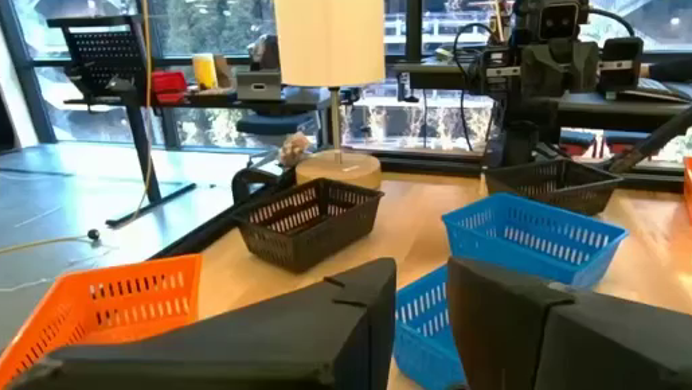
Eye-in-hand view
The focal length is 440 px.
A crop window starts centred on the image; to bring it closer to the orange basket near (113, 304), should it slide right or left? Left.
Which vertical edge of the picture, left or right, is furthest from the blue basket near (504, 221)? Left.
